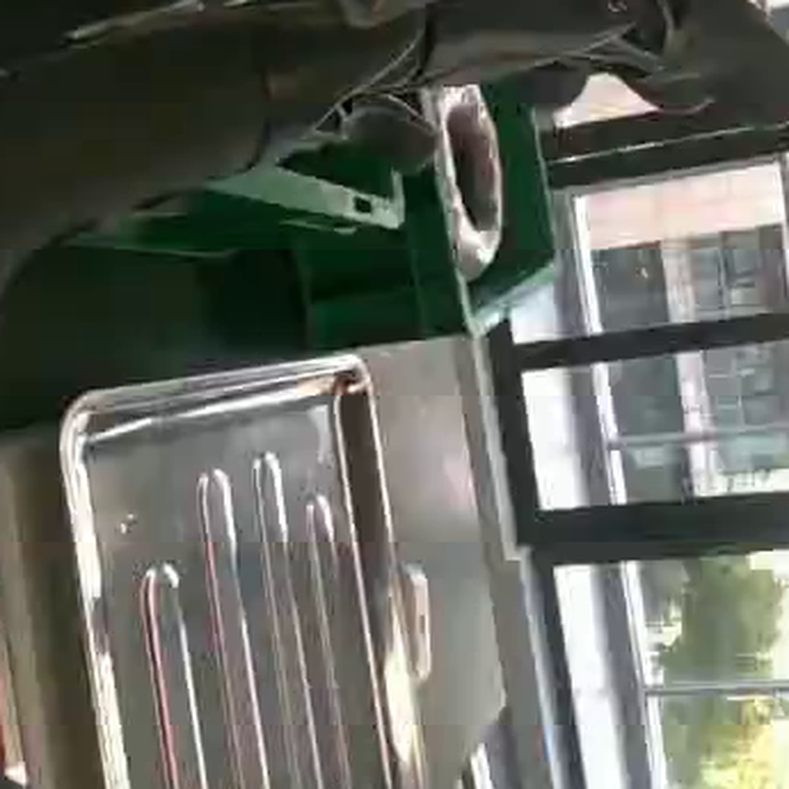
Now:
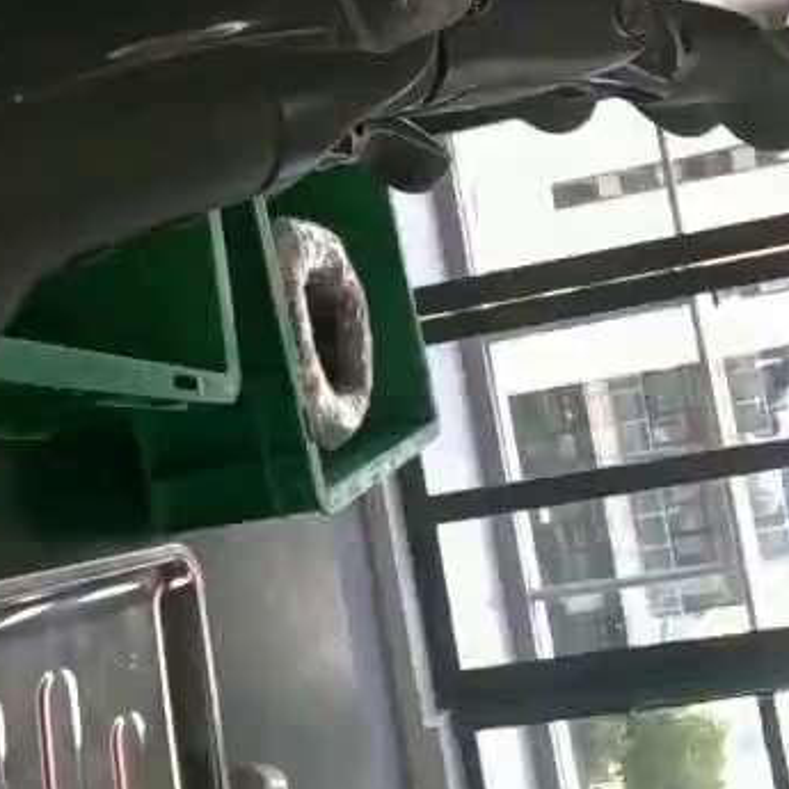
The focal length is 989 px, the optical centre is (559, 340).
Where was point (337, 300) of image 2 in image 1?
[473, 139]
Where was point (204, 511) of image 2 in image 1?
[356, 332]
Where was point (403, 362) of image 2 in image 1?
[528, 202]
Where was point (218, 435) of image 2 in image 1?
[365, 265]
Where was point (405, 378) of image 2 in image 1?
[531, 217]
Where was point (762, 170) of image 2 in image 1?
out of view
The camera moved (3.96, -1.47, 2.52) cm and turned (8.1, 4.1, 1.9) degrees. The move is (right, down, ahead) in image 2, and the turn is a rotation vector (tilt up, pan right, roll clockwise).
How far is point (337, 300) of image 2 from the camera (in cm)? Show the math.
Match in image 1: (473, 139)
Lens distortion: small
Without the rotation = (473, 139) rotated by (-8.1, -4.1, -1.9) degrees = (399, 284)
Shift in x = 399 - 337 = 62 px
Pixels from centre = 399 - 559 = -160 px
Depth = (focal length * move right - pixels from centre * move ahead) / shift = (989 * 3.96 - (-160) * 2.52) / 62 = (3916.44 - (-403.2)) / 62 = 4319.64 / 62 = 69.7 cm
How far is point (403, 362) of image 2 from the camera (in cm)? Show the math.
Match in image 1: (528, 202)
Lens distortion: small
Without the rotation = (528, 202) rotated by (-8.1, -4.1, -1.9) degrees = (455, 345)
Shift in x = 455 - 403 = 52 px
Pixels from centre = 455 - 559 = -104 px
Depth = (focal length * move right - pixels from centre * move ahead) / shift = (989 * 3.96 - (-104) * 2.52) / 52 = (3916.44 - (-262.08)) / 52 = 4178.52 / 52 = 80.4 cm
